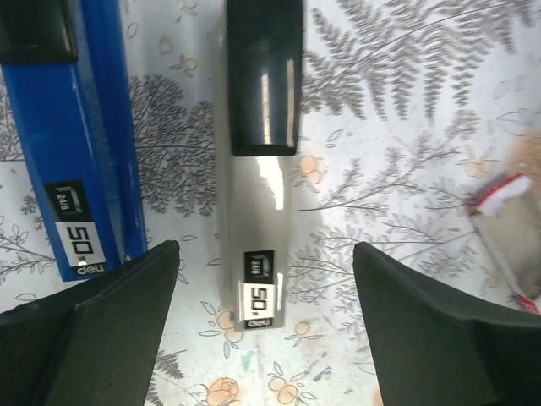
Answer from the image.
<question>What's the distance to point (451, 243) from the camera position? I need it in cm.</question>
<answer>roughly 20.2 centimetres</answer>
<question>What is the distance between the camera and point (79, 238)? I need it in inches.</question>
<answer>roughly 4.9 inches</answer>
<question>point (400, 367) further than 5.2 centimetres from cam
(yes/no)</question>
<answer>yes</answer>
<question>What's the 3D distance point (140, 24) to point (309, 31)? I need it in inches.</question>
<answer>roughly 3.2 inches</answer>
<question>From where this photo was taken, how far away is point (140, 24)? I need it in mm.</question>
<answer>roughly 152 millimetres</answer>
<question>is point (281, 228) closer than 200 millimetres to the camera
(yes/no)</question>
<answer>yes</answer>
